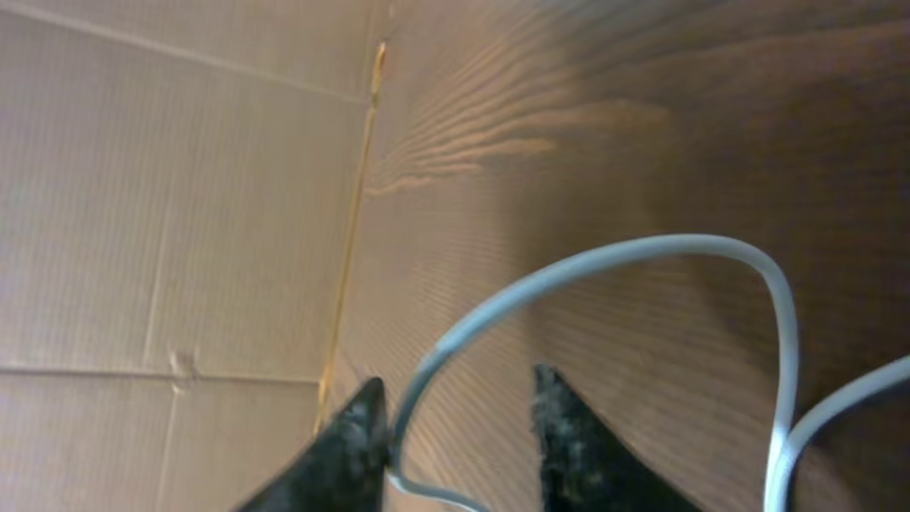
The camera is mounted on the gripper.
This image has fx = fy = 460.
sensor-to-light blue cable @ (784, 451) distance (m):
0.099
